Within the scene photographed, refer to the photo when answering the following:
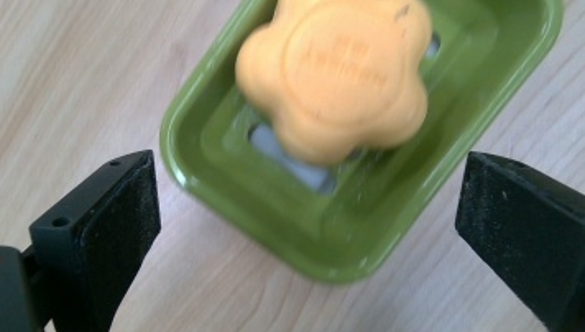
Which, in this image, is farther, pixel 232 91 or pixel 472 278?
pixel 472 278

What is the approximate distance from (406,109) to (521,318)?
11.7 cm

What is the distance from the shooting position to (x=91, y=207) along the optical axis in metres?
0.067

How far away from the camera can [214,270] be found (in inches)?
6.22

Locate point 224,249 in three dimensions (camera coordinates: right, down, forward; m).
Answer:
(-0.030, 0.037, 0.157)

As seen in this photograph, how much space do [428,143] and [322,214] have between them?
4.8 centimetres

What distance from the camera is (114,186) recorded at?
0.245ft

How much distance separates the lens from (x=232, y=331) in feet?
0.524

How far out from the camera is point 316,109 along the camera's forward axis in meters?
0.106

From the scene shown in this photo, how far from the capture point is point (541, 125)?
6.12 inches

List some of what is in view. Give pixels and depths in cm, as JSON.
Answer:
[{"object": "dish", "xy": [382, 219], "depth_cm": 12.9}, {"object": "soap", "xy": [334, 64], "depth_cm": 10.5}]

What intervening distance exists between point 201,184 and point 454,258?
4.48 inches

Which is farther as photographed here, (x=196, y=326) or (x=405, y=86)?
(x=196, y=326)

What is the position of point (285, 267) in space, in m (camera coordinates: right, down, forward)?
(-0.004, 0.044, 0.158)

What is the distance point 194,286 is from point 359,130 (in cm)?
10.4

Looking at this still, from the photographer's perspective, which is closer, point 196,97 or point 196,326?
point 196,97

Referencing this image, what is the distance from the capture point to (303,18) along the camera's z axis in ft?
0.344

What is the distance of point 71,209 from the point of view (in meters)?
0.066
